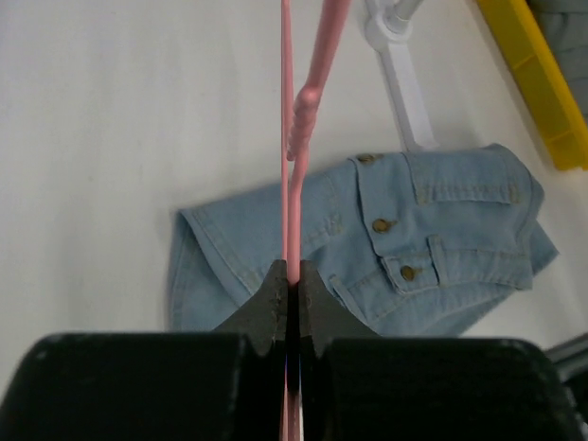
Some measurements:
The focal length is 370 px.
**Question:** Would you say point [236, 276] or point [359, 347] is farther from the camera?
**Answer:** point [236, 276]

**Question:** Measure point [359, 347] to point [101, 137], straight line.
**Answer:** 38.6 centimeters

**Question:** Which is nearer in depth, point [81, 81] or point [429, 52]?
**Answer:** point [81, 81]

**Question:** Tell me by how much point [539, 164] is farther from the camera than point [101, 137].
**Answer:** 17.9 centimeters

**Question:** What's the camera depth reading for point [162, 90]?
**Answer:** 38.6 centimeters

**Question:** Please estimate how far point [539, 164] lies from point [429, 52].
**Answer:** 23.0 centimeters

